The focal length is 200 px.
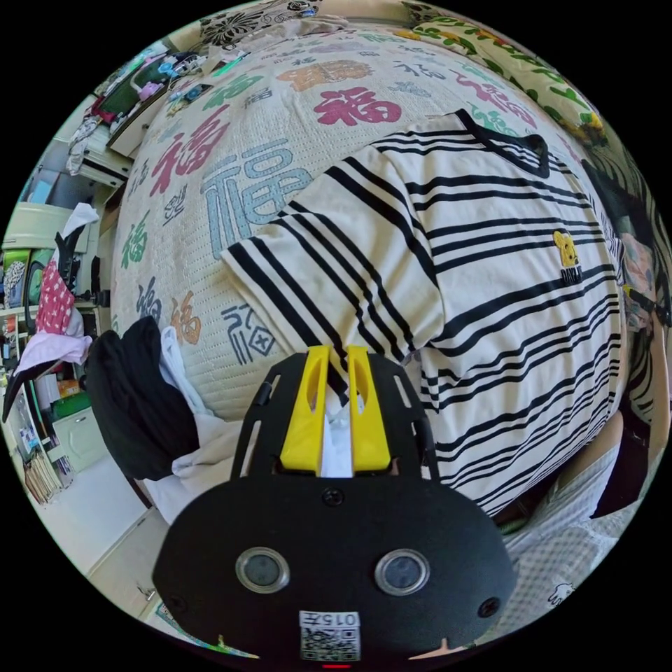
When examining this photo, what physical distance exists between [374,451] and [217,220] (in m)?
0.288

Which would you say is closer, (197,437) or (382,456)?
(382,456)

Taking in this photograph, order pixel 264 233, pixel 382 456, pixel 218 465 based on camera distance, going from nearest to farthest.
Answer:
pixel 382 456 < pixel 218 465 < pixel 264 233

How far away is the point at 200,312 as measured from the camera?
0.685 ft

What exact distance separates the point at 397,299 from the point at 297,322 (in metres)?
0.105

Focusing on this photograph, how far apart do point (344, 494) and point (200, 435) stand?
0.204 metres

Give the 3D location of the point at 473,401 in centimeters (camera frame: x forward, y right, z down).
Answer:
(19.5, 16.1, 6.9)

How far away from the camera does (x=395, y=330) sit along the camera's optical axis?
0.627 feet

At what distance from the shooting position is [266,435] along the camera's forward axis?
6.8cm

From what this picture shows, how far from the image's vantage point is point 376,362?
0.338 feet

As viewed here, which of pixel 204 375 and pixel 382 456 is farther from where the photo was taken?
pixel 204 375

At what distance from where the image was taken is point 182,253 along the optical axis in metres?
0.204

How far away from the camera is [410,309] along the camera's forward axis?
18.6 cm

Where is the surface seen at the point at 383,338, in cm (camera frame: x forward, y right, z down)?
(19.7, 4.7, -0.5)

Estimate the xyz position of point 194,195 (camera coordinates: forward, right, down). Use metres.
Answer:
(0.192, -0.213, -0.218)

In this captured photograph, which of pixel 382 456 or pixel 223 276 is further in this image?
pixel 223 276

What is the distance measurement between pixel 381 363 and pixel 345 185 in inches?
7.74

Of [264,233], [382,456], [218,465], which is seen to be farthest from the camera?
[264,233]

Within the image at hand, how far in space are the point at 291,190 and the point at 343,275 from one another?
12.7 cm

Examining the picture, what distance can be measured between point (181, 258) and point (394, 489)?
32.4 cm

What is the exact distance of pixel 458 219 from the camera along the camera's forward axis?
0.172 m

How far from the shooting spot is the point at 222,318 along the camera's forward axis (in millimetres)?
207

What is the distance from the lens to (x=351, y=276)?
0.193m
